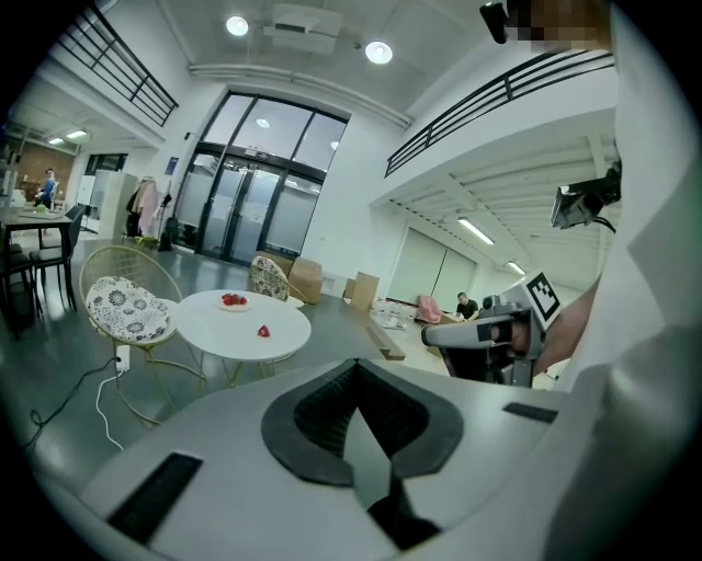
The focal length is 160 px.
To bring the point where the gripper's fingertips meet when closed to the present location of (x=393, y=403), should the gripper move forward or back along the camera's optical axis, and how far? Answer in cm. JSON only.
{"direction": "back", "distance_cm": 4.3}

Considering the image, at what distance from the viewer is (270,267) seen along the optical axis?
104.9 cm

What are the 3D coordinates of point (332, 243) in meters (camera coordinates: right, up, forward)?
(-0.459, 0.816, 3.814)

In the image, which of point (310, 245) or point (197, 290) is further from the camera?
point (310, 245)

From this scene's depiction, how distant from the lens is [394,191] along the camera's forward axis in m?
2.94

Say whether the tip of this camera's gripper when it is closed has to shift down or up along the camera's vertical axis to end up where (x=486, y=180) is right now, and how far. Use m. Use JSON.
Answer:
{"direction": "up", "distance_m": 1.426}

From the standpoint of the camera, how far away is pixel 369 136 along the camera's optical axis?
3.41m

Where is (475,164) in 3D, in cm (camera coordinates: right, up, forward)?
(154.0, 143.0, 155.0)

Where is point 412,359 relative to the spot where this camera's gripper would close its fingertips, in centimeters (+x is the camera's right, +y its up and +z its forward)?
(98.7, -129.3, 237.5)

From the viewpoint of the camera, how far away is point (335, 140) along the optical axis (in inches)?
137.11

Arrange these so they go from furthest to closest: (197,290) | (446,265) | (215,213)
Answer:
1. (446,265)
2. (215,213)
3. (197,290)

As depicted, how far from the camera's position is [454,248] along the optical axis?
186.72 inches

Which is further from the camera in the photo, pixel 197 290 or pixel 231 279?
pixel 231 279

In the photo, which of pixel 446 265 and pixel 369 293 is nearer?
pixel 369 293

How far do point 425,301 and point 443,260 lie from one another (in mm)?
1467

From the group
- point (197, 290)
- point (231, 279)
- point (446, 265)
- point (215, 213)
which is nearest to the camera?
point (197, 290)

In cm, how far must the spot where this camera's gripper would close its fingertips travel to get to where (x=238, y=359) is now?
40.0

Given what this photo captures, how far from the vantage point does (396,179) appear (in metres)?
2.89

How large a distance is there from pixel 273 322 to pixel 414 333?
3.77m

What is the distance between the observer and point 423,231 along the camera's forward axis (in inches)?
171.86

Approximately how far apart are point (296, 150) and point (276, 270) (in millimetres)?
3920

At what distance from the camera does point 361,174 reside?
3.61 metres

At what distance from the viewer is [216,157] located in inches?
112.49

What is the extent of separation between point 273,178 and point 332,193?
152.5 cm

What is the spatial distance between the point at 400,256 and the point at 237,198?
4.45 metres

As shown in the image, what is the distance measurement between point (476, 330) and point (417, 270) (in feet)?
15.87

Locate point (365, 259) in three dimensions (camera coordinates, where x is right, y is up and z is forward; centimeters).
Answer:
(33.0, 48.5, 409.2)
